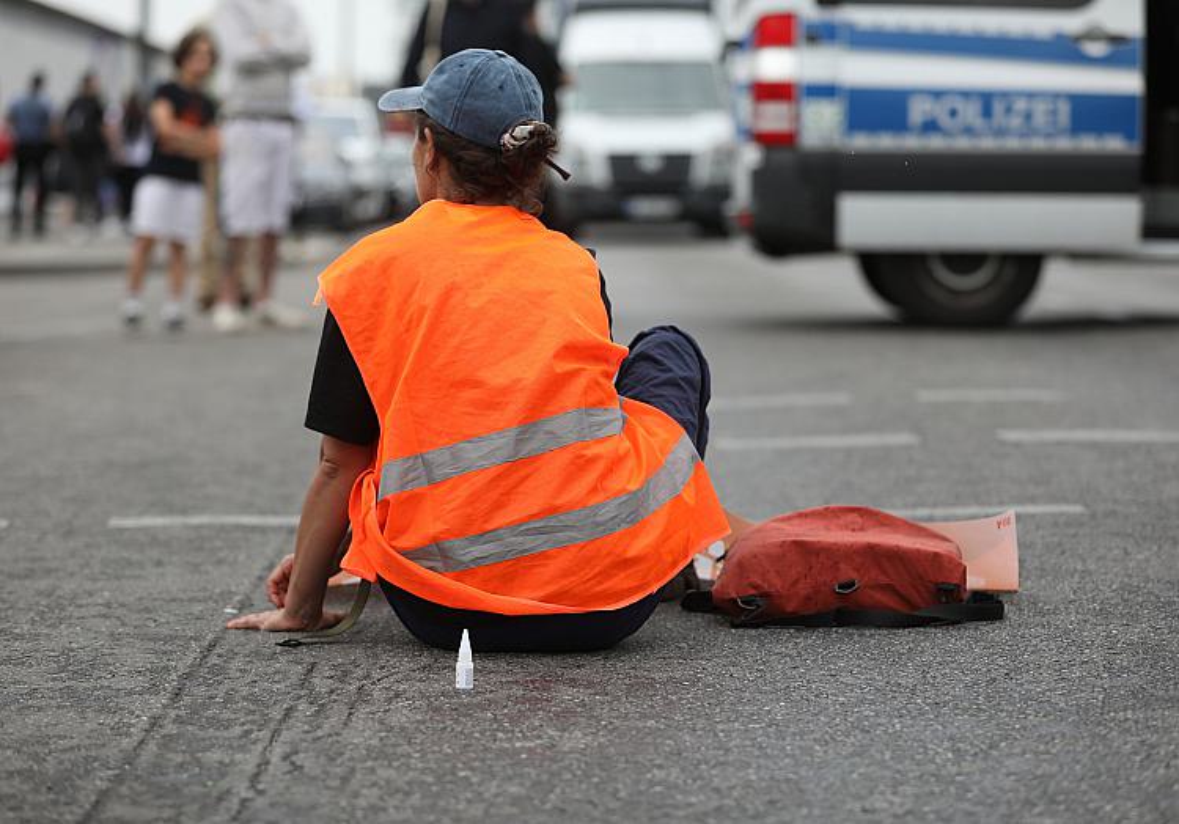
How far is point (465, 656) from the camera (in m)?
4.219
